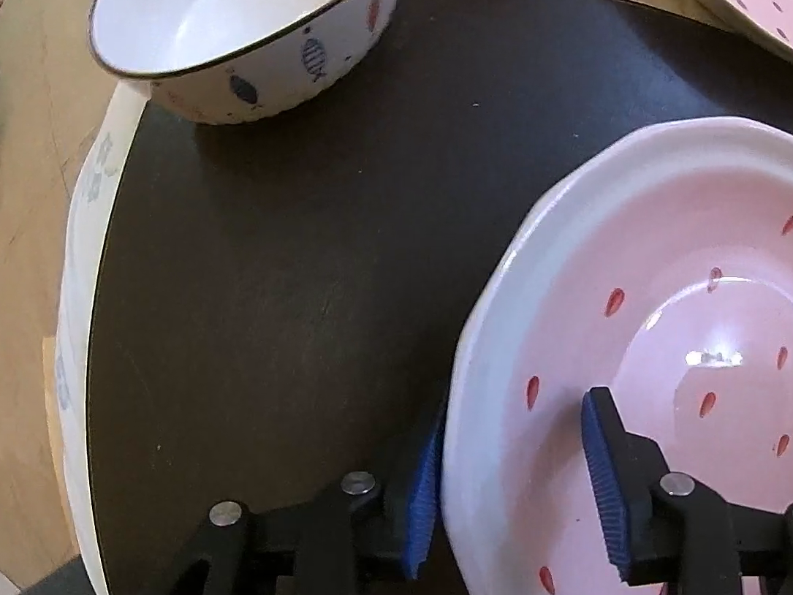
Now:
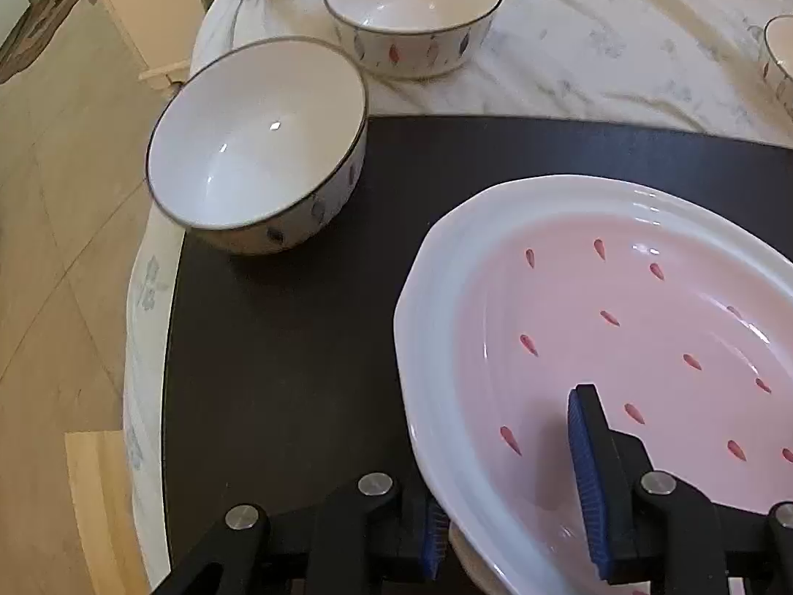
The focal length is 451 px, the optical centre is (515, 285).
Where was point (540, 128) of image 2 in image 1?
[633, 13]
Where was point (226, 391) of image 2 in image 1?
[167, 315]
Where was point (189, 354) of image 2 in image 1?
[128, 260]
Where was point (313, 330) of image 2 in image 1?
[290, 237]
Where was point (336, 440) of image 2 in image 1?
[306, 401]
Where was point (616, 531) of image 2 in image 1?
on the gripper
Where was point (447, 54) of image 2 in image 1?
out of view
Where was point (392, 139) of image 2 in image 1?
out of view
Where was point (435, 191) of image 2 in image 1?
[489, 63]
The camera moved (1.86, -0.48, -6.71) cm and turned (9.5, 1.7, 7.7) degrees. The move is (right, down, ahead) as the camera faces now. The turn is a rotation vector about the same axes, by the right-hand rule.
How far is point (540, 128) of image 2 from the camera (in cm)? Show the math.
In image 1: (633, 13)
Lens distortion: too large to triangulate
Depth by eye ≈ 26.3 cm
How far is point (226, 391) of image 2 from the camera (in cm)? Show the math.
In image 1: (167, 315)
Lens distortion: too large to triangulate
Depth by eye ≈ 18.2 cm
